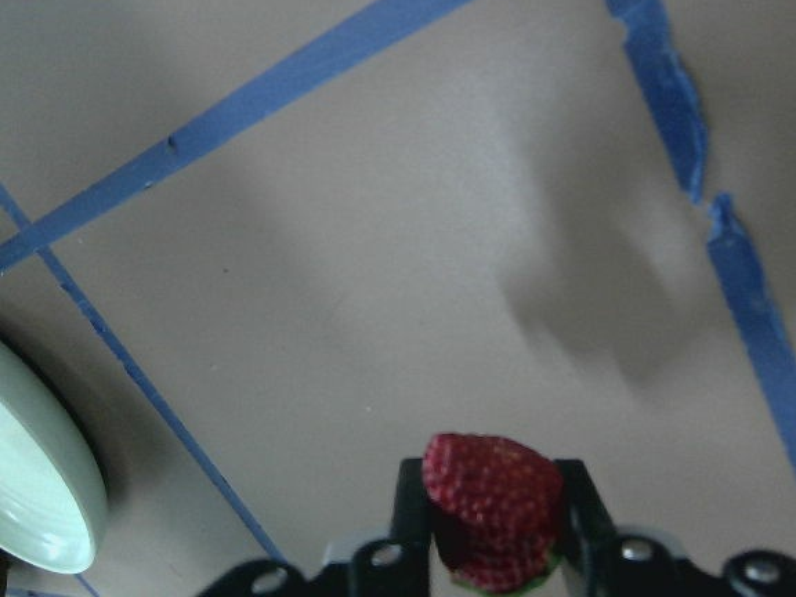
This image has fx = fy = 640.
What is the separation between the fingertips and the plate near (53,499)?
Around 0.313 m
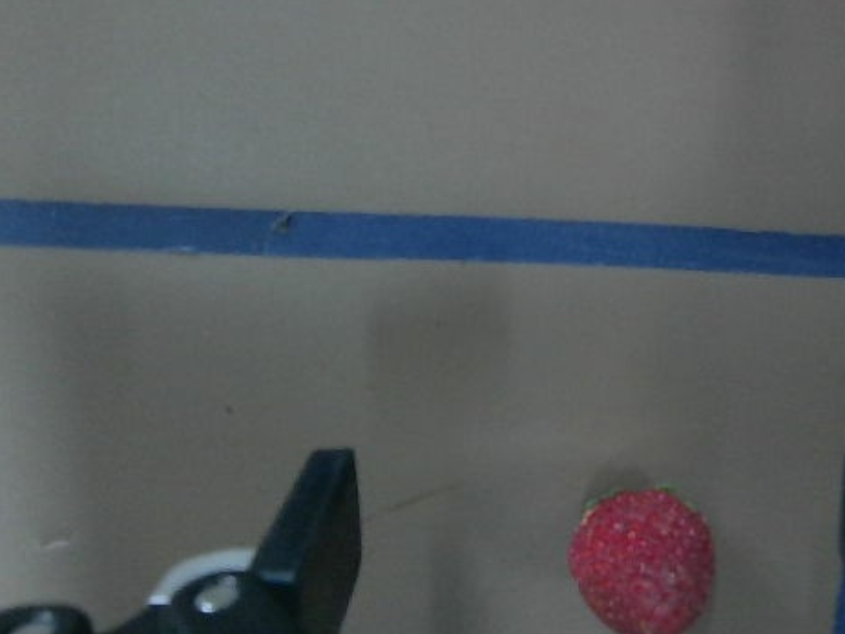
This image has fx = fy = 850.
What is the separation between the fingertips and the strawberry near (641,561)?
Around 0.031 m
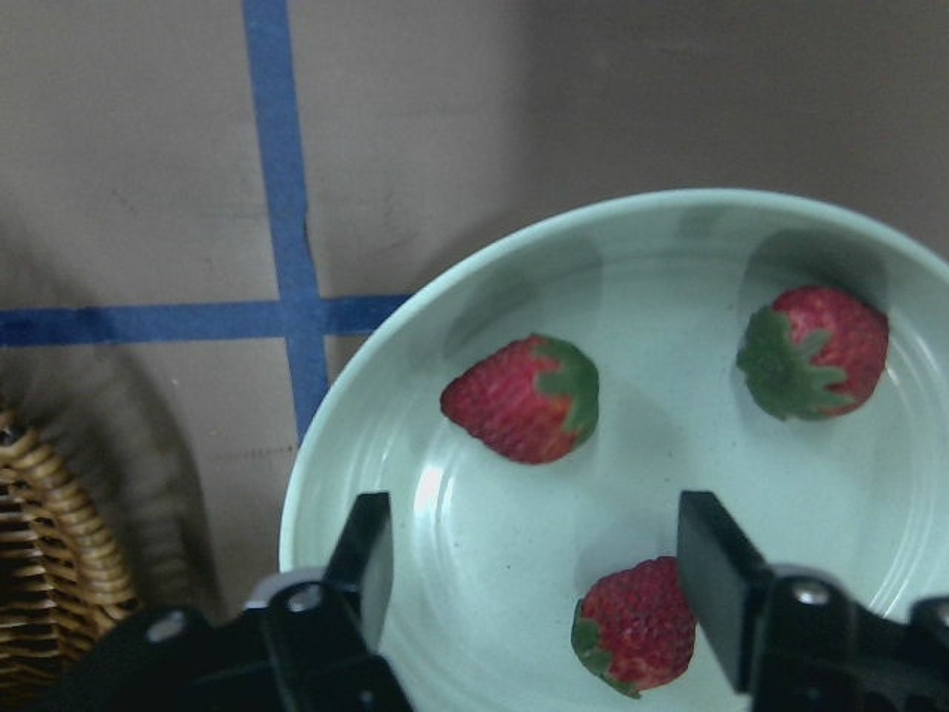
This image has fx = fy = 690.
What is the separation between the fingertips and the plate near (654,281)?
Around 0.064 m
